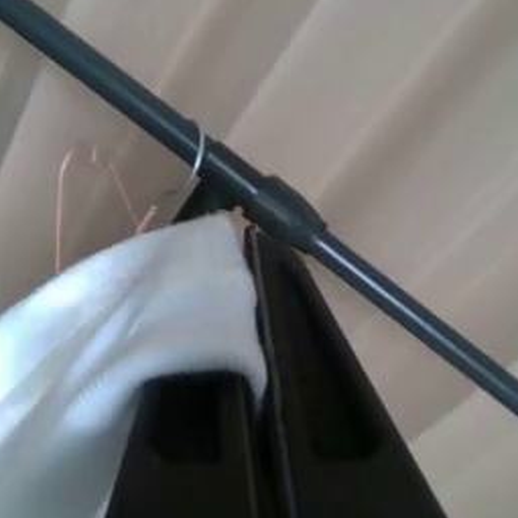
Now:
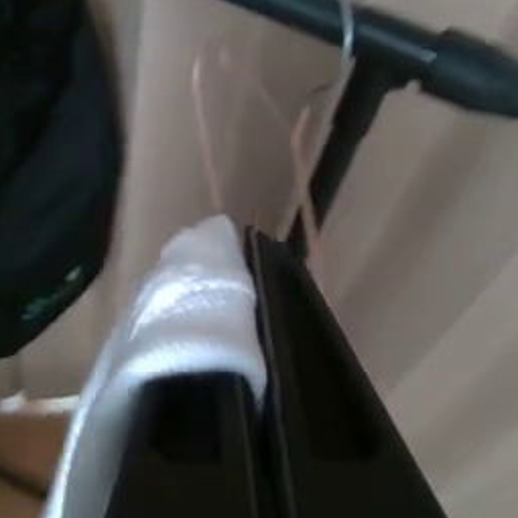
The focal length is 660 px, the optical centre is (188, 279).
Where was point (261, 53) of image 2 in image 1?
[124, 161]
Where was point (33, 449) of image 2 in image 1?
out of view
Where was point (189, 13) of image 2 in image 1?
[71, 109]
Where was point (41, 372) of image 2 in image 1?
out of view
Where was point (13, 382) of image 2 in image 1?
out of view
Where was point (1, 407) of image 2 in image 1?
out of view
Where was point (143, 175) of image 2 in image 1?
out of view
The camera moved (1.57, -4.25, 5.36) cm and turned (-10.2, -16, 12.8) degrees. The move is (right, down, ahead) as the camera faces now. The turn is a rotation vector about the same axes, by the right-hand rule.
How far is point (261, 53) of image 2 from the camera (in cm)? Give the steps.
Match in image 1: (124, 161)
Lens distortion: small
Without the rotation = (124, 161) rotated by (10.2, 16, -12.8) degrees = (270, 31)
Parallax in y = 31 - 53 = -22 px
Pixels from centre = 31 - 279 = -248 px
Depth = (focal length * move down - pixels from centre * move ahead) / parallax = (660 * (-4.25) - (-248) * 5.36) / (-22) = (-2805 - (-1329.28)) / (-22) = -1475.72 / (-22) = 67.1 cm
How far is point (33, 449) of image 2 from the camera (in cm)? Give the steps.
Match in image 1: out of view, so can't triangulate
Depth ~ 141.6 cm
